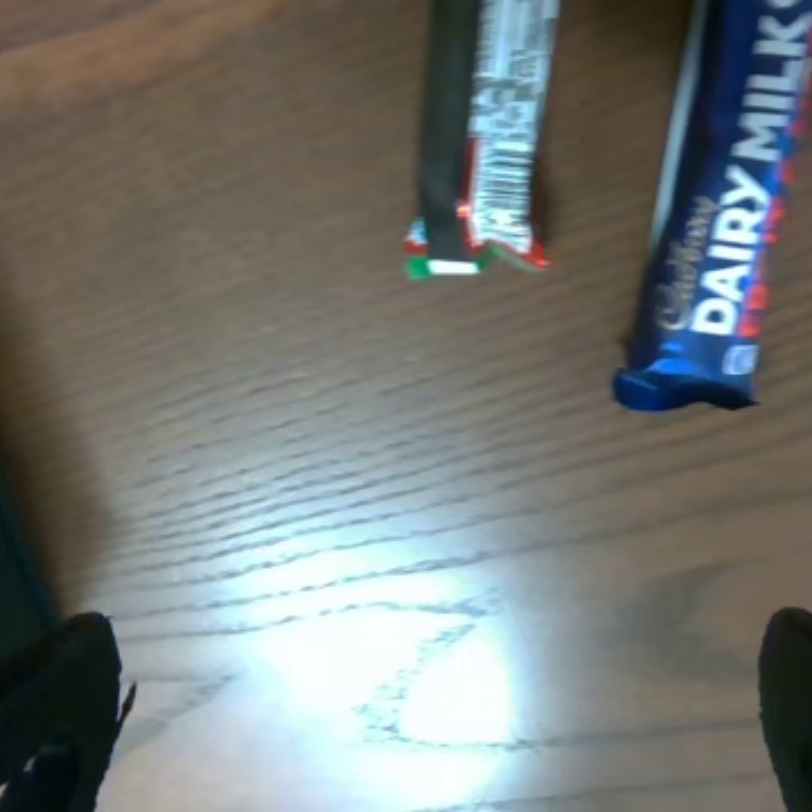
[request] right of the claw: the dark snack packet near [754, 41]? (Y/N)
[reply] Y.
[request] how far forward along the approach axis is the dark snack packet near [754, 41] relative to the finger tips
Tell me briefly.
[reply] Roughly 11.1 centimetres.
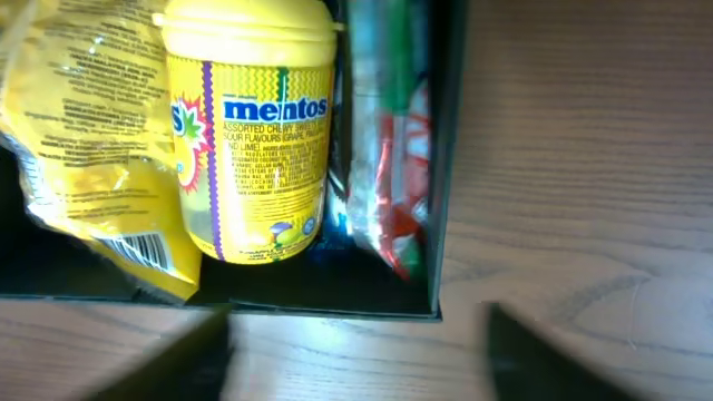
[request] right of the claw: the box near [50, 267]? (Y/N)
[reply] N.
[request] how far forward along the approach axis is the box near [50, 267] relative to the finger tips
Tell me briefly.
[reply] Roughly 5.4 centimetres.
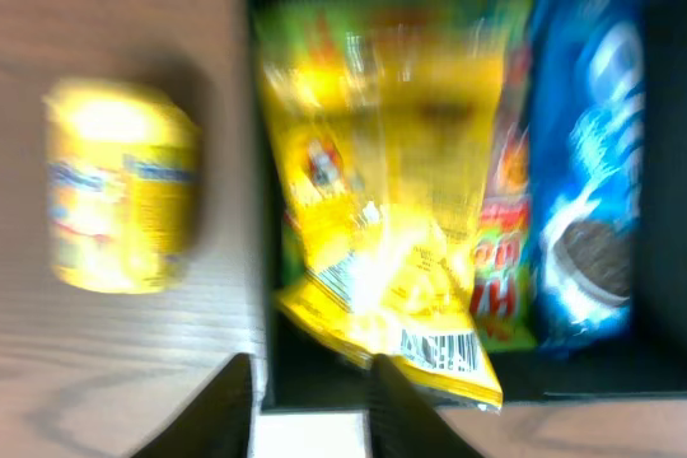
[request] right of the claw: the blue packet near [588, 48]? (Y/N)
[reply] Y.
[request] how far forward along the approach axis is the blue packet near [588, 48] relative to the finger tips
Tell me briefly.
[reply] Roughly 13.7 centimetres.
